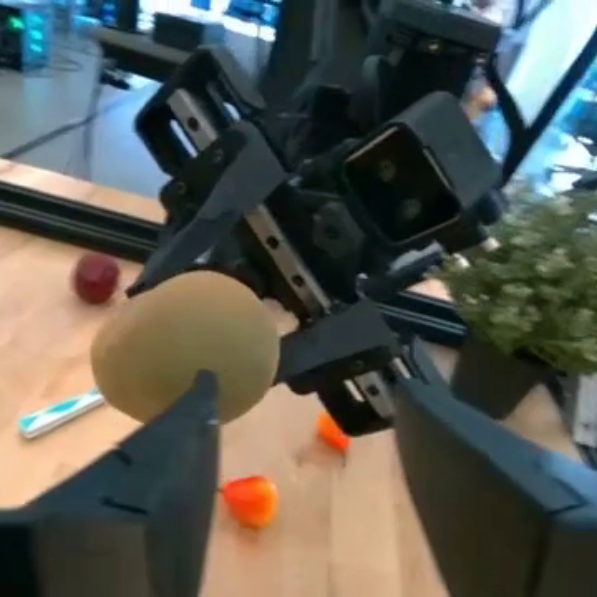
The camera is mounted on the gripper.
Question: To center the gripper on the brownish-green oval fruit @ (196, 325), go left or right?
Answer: left

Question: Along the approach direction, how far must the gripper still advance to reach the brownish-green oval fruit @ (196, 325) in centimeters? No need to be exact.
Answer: 3

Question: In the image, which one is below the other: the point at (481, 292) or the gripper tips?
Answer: the gripper tips

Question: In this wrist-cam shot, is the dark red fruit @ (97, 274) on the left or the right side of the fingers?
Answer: left

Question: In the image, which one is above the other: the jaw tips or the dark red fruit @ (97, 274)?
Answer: the dark red fruit @ (97, 274)

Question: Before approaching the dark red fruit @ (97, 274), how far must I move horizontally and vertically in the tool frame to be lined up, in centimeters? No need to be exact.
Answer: left 16, then down 9

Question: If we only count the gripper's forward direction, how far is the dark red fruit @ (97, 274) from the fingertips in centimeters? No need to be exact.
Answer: 39

